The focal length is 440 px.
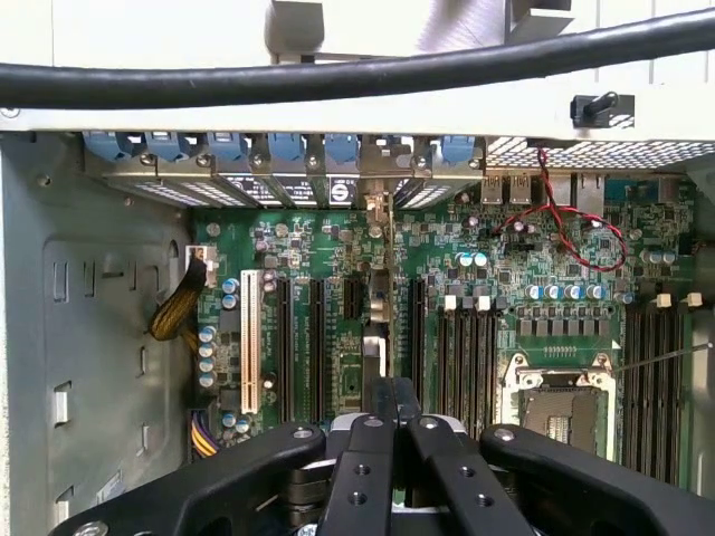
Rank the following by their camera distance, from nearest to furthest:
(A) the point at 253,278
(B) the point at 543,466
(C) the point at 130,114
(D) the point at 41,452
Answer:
(B) the point at 543,466 → (C) the point at 130,114 → (D) the point at 41,452 → (A) the point at 253,278

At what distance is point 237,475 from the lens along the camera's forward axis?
88 millimetres

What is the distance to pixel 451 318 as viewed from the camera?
27.7 cm

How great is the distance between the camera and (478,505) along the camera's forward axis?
0.245 ft

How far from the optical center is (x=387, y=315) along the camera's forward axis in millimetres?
206

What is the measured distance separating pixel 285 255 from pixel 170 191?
93mm

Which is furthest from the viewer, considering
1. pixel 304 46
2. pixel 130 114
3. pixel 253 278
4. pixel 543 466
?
pixel 304 46

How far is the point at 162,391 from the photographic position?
0.784ft

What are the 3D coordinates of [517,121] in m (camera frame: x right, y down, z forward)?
(0.046, -0.044, 0.125)

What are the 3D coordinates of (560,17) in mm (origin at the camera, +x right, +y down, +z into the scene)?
(119, -150, 255)

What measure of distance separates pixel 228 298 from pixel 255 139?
132 millimetres

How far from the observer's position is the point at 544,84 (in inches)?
4.94

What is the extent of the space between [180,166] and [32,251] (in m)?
0.055

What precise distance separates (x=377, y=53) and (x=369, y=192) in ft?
0.465

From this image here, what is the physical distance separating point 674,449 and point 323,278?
259 millimetres

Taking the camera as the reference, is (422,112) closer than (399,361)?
Yes

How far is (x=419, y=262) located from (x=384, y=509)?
0.213 m

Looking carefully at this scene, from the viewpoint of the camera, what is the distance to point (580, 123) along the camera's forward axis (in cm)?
12.8

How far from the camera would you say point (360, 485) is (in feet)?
0.269

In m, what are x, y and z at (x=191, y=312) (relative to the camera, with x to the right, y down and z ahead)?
(-0.103, 0.024, 0.273)

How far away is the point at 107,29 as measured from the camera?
28.1 cm

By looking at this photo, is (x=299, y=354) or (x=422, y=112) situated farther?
(x=299, y=354)

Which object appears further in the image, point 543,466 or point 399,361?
point 399,361
